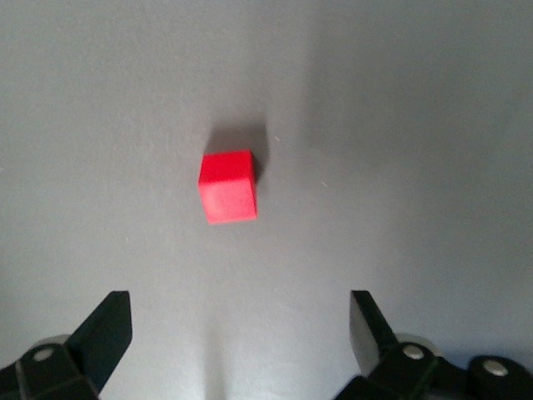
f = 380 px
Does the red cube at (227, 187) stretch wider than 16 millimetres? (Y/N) Y
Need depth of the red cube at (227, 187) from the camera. It's about 9.5 inches away.
